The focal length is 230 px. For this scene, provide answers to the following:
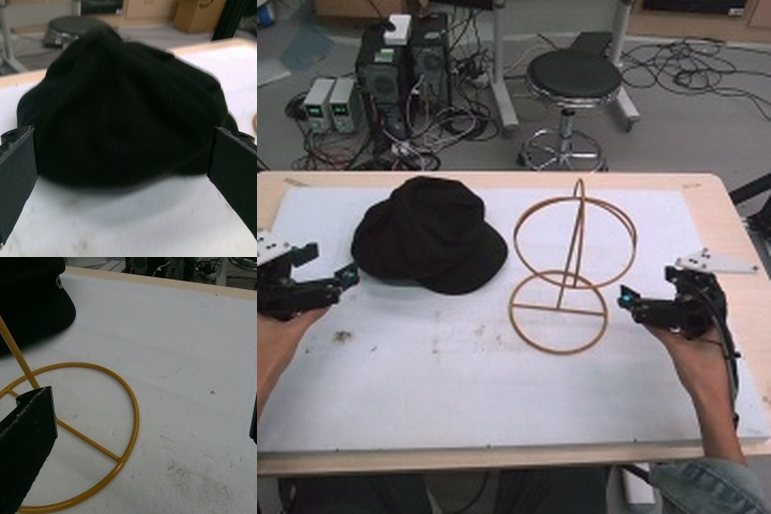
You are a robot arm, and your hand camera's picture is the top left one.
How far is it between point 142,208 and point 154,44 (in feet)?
7.96

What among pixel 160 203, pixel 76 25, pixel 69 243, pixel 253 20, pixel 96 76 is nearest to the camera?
pixel 69 243

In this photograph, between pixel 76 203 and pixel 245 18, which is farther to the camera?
pixel 245 18

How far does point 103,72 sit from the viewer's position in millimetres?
199

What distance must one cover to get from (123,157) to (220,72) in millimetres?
376

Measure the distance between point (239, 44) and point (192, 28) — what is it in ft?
7.97

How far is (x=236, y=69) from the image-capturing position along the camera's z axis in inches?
20.08

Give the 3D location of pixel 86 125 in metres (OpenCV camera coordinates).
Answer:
(-0.036, -0.002, 0.193)

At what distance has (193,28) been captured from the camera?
2858 millimetres

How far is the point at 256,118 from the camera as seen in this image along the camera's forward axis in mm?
359

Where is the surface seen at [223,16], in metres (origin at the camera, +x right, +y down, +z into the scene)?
(0.515, -0.616, 1.341)

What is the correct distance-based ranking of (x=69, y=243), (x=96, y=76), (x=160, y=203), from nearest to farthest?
(x=69, y=243), (x=96, y=76), (x=160, y=203)

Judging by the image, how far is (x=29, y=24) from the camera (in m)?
1.60

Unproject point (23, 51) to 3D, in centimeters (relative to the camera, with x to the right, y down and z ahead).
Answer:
(-90.2, -65.6, 189.0)

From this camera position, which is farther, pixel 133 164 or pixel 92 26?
pixel 92 26

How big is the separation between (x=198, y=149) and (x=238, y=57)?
451mm

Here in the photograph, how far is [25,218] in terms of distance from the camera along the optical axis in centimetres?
18.5

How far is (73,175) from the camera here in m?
0.19

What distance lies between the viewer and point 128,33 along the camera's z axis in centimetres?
260.3

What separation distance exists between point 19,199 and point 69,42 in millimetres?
1055

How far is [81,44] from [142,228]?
0.598 ft

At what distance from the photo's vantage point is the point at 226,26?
134.5 cm

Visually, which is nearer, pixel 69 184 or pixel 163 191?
pixel 69 184
